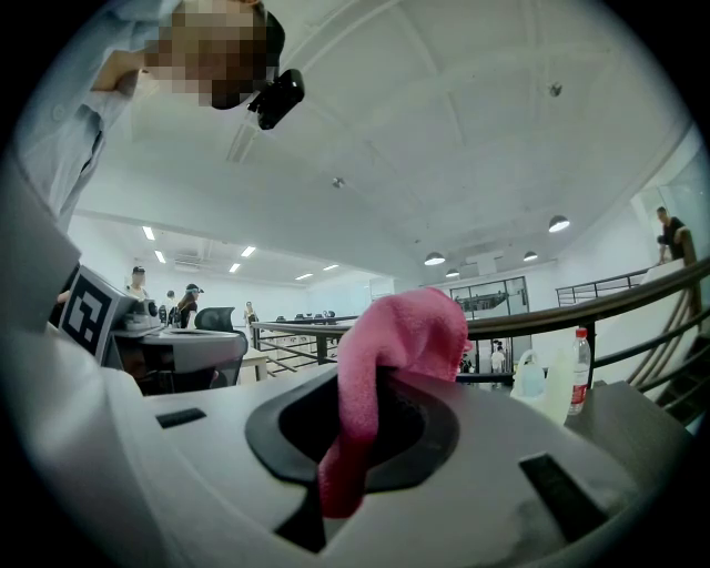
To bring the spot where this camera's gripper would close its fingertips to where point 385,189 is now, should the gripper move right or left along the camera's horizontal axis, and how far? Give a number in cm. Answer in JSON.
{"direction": "right", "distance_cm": 62.6}

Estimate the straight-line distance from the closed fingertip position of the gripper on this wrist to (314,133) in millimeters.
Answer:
2961

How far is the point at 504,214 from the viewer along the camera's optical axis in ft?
12.019

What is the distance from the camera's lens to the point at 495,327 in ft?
1.636

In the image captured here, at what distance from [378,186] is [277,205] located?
2.032 metres

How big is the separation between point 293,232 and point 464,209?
413.0 centimetres

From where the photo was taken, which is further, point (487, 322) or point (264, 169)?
point (264, 169)

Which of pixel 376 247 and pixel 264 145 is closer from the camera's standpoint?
pixel 264 145

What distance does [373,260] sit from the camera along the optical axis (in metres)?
4.354

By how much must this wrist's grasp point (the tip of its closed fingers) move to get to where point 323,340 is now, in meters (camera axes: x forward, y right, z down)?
(1.066, -0.233, 0.377)

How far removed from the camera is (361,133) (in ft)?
6.710

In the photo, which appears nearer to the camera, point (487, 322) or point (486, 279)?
point (487, 322)

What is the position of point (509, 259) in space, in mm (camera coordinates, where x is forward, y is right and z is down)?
(4967, 5756, -830)

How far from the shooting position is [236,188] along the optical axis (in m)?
2.048

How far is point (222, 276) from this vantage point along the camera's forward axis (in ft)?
17.988

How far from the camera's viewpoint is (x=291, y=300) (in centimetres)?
683.1

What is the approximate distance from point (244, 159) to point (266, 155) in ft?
1.205

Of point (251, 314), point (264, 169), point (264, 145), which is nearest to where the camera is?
point (264, 145)

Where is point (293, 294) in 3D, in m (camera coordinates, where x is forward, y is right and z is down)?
(6.889, -2.681, 0.573)

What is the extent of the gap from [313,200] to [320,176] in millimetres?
461

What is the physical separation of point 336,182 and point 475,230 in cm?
468.6

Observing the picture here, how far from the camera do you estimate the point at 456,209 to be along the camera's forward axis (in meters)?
3.742

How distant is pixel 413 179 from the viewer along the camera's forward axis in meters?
2.982

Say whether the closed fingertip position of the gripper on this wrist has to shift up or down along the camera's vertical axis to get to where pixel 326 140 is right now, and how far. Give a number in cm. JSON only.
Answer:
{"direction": "up", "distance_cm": 221.5}

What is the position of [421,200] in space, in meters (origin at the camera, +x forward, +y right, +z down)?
(3.549, 1.509, -1.889)

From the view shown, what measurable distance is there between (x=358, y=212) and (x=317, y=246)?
1.479 m

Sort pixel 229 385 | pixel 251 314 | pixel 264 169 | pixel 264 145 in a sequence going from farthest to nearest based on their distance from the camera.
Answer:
1. pixel 251 314
2. pixel 264 169
3. pixel 264 145
4. pixel 229 385
